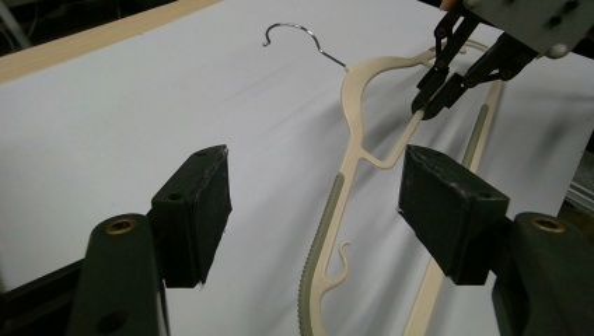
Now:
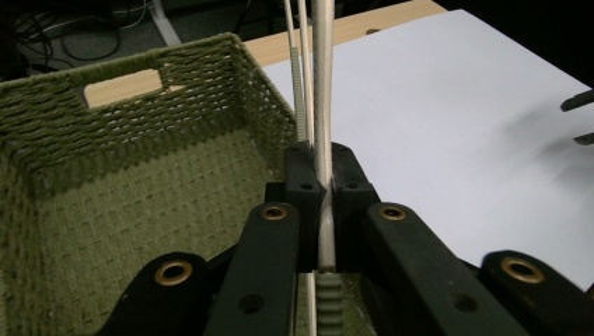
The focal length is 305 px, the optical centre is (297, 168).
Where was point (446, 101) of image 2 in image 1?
[298, 68]
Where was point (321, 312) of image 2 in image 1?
on the gripper
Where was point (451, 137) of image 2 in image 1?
[304, 114]
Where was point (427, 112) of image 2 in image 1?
[271, 88]
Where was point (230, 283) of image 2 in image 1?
on the gripper
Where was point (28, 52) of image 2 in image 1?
out of view
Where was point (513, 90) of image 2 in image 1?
[389, 39]
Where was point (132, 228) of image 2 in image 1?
out of view
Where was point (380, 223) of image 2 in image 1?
on the gripper
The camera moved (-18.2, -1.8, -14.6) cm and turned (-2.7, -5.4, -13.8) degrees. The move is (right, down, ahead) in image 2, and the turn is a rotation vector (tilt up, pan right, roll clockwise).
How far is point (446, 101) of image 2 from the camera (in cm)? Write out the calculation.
Match in image 1: (298, 68)
Lens distortion: small
With the camera's turn undone = (298, 68) rotated by (2.7, 5.4, 13.8) degrees = (353, 58)
Parallax in x = 353 - 446 = -93 px
Pixels from centre = 353 - 297 = 56 px
Depth = (focal length * move right - pixels from centre * move ahead) / parallax = (305 * (-18.2) - 56 * (-14.6)) / (-93) = (-5551 - (-817.6)) / (-93) = -4733.4 / (-93) = 50.9 cm
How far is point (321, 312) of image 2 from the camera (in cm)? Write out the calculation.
Match in image 1: it moves with the camera, so can't triangulate
Depth by eye: about 7.8 cm
